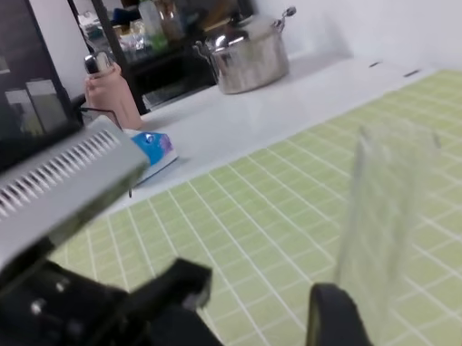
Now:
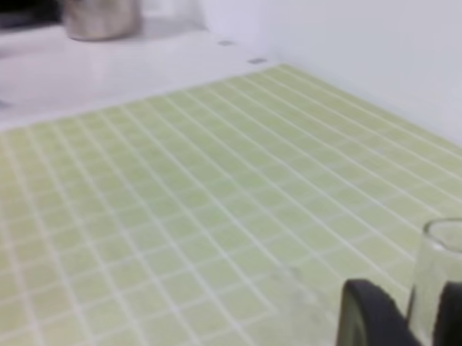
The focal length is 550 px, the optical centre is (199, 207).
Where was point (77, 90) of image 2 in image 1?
[243, 135]
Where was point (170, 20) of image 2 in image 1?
[314, 57]
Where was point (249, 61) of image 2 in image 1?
[404, 75]
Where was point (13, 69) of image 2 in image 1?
[183, 129]
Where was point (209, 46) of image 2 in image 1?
[358, 71]
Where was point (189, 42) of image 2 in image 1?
[337, 71]
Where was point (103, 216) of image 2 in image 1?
[296, 234]
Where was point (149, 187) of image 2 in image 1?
[332, 204]
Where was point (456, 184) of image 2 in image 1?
out of view
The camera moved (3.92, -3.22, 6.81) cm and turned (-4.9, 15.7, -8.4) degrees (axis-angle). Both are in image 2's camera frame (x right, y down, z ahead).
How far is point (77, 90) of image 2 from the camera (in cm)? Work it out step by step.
Match in image 1: (243, 135)
Lens distortion: small
With the camera's turn undone = (243, 135) rotated by (4.9, -15.7, 8.4) degrees = (105, 81)
Shift in x = 105 − 77 = 28 px
Pixels from centre = 105 − 199 = -94 px
Depth = (focal length × move right − pixels from centre × move ahead) / shift = (550 × 3.92 − (-94) × 6.81) / 28 = (2156 − (-640.14)) / 28 = 2796.14 / 28 = 99.9 cm
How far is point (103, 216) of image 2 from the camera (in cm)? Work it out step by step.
Match in image 1: (296, 234)
Lens distortion: small
With the camera's turn undone = (296, 234) rotated by (4.9, -15.7, 8.4) degrees = (143, 189)
Shift in x = 143 − 103 = 40 px
Pixels from centre = 143 − 199 = -56 px
Depth = (focal length × move right − pixels from centre × move ahead) / shift = (550 × 3.92 − (-56) × 6.81) / 40 = (2156 − (-381.36)) / 40 = 2537.36 / 40 = 63.4 cm
